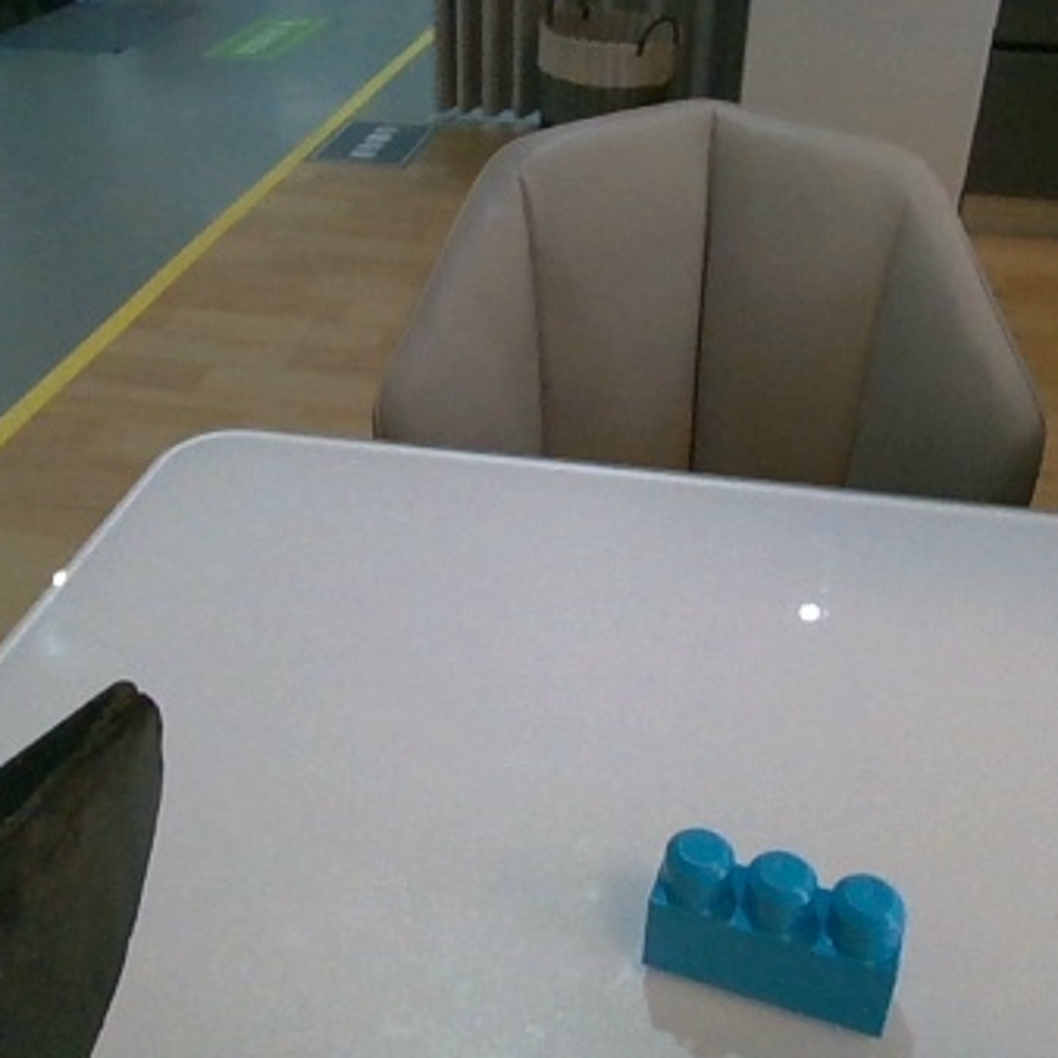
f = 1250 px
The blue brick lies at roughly 45.6cm from the camera.
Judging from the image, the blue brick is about 9.0cm long.
